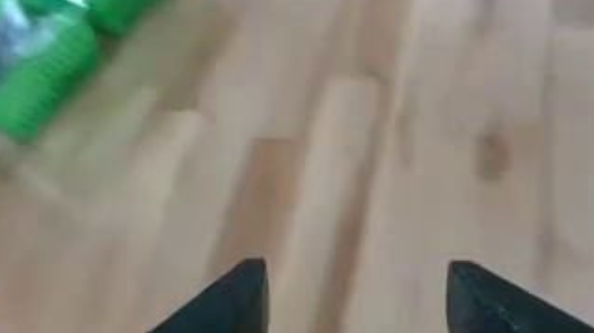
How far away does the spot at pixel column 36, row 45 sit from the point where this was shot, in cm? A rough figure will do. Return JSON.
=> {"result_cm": 45}
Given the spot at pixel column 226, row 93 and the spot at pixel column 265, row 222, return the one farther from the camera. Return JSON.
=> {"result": "spot at pixel column 226, row 93"}
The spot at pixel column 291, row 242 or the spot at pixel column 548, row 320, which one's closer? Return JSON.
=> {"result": "spot at pixel column 548, row 320"}
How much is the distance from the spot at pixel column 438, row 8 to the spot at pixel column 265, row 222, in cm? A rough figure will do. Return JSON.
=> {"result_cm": 19}
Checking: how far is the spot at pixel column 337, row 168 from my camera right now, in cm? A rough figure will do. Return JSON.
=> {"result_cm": 36}
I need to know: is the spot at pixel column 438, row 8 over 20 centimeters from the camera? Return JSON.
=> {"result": true}
